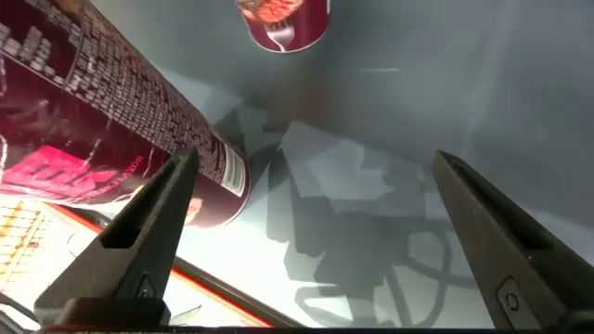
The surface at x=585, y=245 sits 176 mm from the camera.
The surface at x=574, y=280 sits 66 mm from the camera.
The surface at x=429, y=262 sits 185 mm from the camera.
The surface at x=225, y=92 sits 246 mm from the camera.
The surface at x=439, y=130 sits 209 mm from the camera.
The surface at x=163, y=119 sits 119 mm from the camera.
